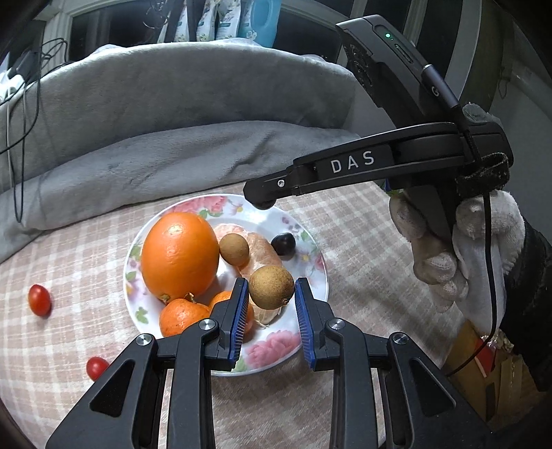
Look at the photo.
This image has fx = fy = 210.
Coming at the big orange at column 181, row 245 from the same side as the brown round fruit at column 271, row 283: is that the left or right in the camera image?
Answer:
right
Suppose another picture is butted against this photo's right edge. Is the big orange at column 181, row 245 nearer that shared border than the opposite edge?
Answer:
no
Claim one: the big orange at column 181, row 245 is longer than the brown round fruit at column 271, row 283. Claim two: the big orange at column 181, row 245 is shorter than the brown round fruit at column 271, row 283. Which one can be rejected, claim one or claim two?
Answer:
claim two
